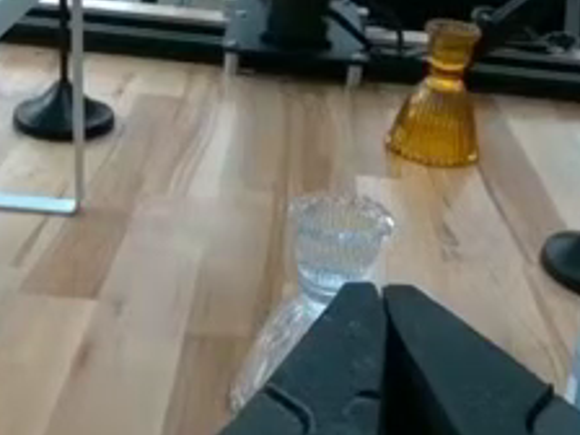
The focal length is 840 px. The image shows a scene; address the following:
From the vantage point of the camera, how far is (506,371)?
79mm

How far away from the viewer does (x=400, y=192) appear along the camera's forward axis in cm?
58.9

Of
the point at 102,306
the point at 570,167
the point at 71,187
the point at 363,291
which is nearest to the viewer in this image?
the point at 363,291

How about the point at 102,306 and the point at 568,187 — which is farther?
the point at 568,187

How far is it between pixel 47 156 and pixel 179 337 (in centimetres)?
22.0

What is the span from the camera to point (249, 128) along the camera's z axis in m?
0.667

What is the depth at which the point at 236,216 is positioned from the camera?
53.2 centimetres

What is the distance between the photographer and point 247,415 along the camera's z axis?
7.1 centimetres

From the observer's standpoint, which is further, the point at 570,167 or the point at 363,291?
the point at 570,167

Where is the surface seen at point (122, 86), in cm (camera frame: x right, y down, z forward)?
(-14.3, -11.3, 72.1)

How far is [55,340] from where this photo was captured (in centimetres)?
39.9

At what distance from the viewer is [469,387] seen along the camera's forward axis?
7.6 cm

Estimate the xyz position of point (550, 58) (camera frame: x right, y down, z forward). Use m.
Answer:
(0.272, -0.167, 0.868)

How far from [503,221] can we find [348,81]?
0.906 ft

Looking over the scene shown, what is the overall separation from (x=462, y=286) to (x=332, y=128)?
240mm

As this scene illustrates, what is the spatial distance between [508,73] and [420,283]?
1.354 feet

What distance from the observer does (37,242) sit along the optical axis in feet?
1.572

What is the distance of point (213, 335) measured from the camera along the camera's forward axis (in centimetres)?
41.8

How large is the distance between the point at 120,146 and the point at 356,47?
0.297 meters

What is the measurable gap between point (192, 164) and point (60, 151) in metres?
0.092

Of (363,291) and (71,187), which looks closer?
(363,291)

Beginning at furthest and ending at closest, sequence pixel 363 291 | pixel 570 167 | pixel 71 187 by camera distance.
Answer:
pixel 570 167 → pixel 71 187 → pixel 363 291

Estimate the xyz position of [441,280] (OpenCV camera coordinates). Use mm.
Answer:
(88, 37, 489)
